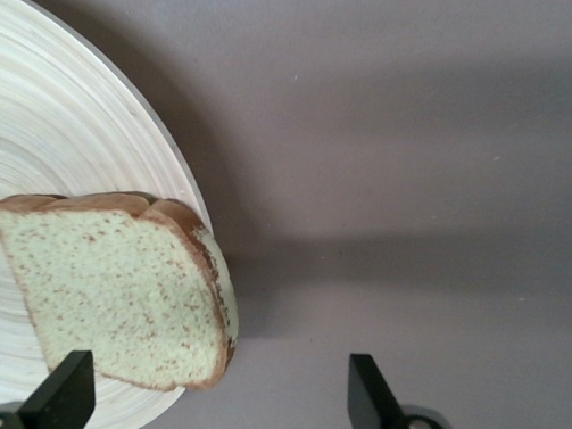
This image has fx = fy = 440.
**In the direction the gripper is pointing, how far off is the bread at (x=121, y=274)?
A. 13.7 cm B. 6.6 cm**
B

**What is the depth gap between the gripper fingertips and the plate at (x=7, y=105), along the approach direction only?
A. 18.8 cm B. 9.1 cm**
B

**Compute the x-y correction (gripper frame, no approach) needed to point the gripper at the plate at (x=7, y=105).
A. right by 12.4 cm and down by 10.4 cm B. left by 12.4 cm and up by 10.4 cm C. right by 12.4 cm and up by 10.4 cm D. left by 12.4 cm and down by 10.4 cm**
B

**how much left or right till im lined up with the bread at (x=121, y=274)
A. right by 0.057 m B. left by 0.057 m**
B

